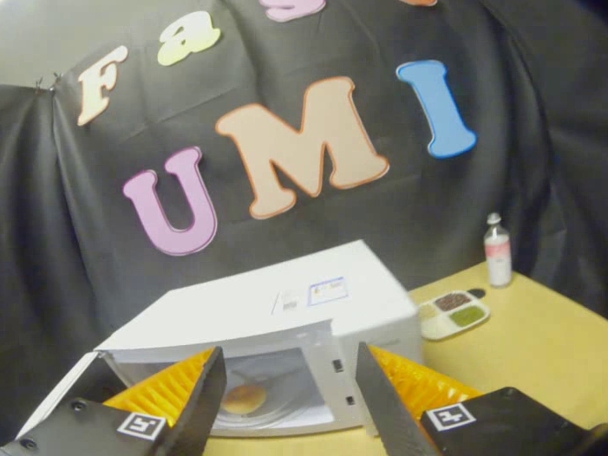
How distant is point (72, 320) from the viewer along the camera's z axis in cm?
68.1

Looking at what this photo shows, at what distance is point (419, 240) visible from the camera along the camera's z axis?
68.8 cm

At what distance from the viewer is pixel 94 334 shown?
710mm

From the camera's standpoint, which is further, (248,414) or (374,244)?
(374,244)

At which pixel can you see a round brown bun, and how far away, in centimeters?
(243, 399), 37.4 centimeters

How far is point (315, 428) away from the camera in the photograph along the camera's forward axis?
0.995 feet

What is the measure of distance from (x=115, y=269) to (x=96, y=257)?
0.08m

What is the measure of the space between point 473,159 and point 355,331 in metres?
0.66

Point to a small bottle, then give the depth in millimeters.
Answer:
(497, 252), 533 millimeters

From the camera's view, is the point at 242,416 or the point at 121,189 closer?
the point at 242,416

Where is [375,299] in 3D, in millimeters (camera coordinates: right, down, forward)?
(75, 83, 272)

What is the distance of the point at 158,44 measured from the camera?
579mm

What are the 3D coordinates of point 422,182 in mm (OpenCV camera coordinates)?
(304, -131, 651)

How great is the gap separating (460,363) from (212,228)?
66.8 cm

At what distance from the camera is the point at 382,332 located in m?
0.23

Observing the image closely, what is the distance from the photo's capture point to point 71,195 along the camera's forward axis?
639 mm

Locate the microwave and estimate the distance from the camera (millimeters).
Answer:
[265,318], 294 millimeters

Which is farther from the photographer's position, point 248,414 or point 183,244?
point 183,244

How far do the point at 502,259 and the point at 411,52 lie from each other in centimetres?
64.6

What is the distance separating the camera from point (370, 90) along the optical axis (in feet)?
1.97
